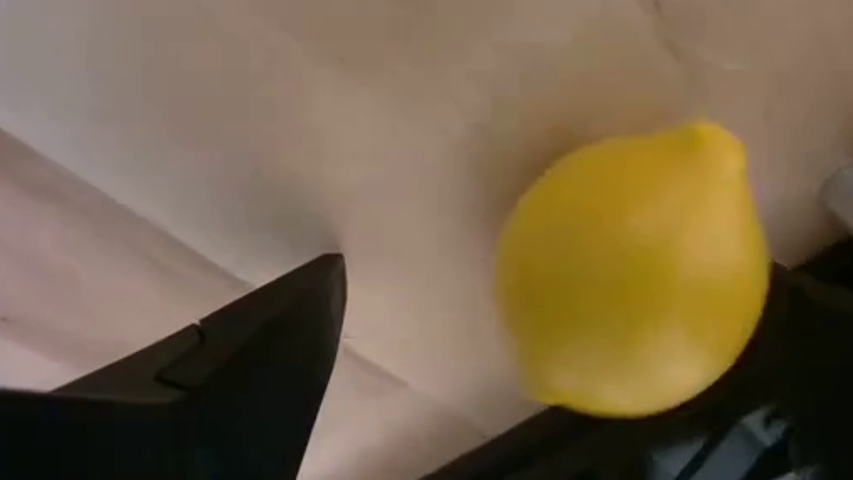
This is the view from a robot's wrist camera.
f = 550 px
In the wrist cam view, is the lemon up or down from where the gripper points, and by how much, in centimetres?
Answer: up by 1.2 cm
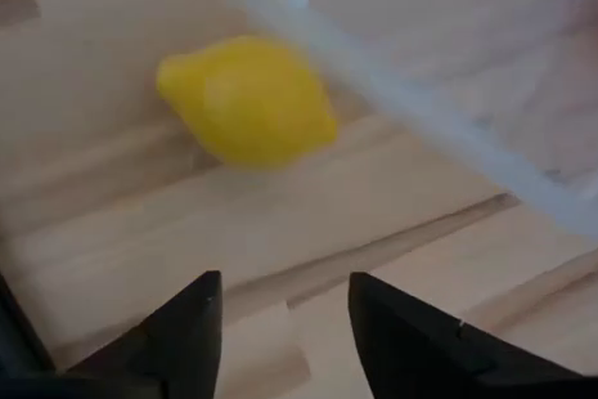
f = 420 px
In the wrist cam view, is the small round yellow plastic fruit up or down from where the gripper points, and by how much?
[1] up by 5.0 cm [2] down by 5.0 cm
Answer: 1
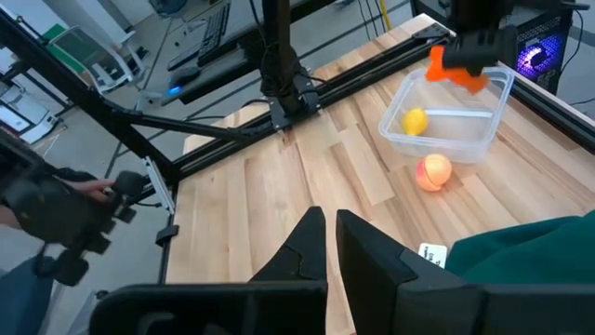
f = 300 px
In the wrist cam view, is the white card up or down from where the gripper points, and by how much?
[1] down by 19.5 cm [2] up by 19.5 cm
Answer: 1
